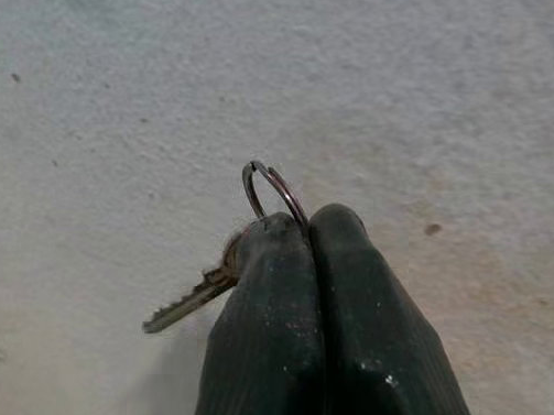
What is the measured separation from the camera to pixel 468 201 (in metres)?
0.108

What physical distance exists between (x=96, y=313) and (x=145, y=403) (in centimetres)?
5.7

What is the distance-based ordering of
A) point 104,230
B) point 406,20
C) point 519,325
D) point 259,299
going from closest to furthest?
point 259,299 → point 406,20 → point 519,325 → point 104,230

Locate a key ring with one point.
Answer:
(270, 187)

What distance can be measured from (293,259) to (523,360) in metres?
0.084

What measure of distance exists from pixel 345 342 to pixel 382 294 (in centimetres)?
1.3

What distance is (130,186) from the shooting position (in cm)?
15.5

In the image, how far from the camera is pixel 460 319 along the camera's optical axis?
4.94 inches

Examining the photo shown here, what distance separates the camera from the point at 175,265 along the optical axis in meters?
0.159

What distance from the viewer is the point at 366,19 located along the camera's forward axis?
9.9cm

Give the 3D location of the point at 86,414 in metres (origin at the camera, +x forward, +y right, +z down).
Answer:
(0.257, -0.112, 0.121)

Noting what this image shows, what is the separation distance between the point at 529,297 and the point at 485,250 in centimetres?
1.7

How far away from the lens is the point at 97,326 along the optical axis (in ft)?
0.675

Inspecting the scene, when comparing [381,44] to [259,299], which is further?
[381,44]

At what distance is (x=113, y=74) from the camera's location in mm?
135

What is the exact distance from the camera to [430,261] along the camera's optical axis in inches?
4.70

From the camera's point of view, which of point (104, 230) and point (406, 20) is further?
point (104, 230)

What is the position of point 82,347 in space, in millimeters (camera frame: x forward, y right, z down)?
(222, -99, 70)
